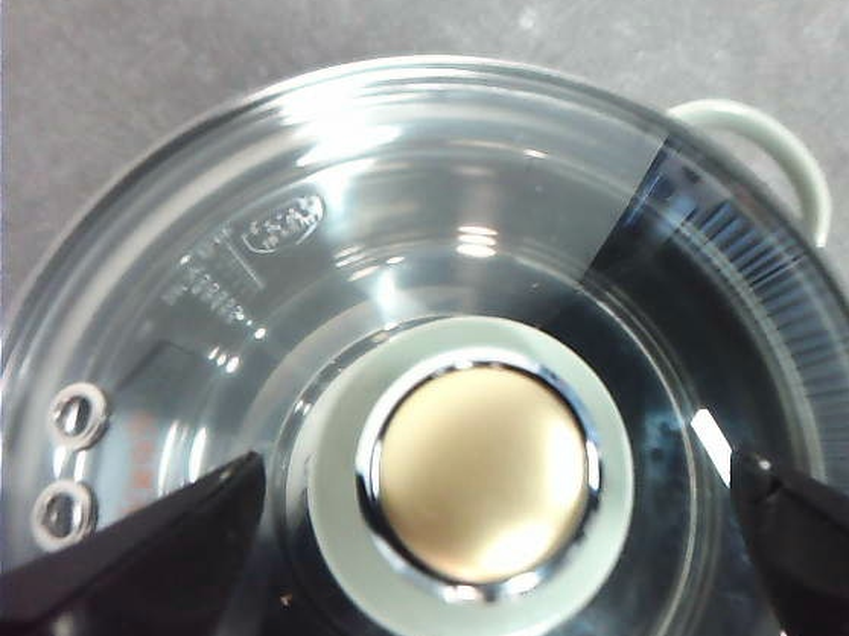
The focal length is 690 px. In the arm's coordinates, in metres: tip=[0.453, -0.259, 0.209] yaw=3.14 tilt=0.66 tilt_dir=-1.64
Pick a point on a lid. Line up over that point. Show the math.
Lid: at (411, 280)
Spot straight below the gripper: (497, 470)
Offset right in the image ≈ -0.025 m
Offset up in the image ≈ 0.078 m
Image right, in the arm's axes = (cos(yaw), sin(yaw)) = (cos(3.14), sin(3.14)) = (-1.000, 0.002)
Image up, in the arm's axes = (-sin(yaw), cos(yaw)) = (-0.002, -1.000)
Move = offset right * image right + offset up * image up = -0.025 * (-1.000, 0.002) + 0.078 * (-0.002, -1.000) = (0.025, -0.078) m
Target = tip + move = (0.453, -0.259) + (0.025, -0.078) = (0.478, -0.337) m
Distance to move = sqrt(0.025^2 + (-0.078)^2) = 0.082 m
Lined up before the move (within 0.02 m)? 0.082 >= 0.02, so no
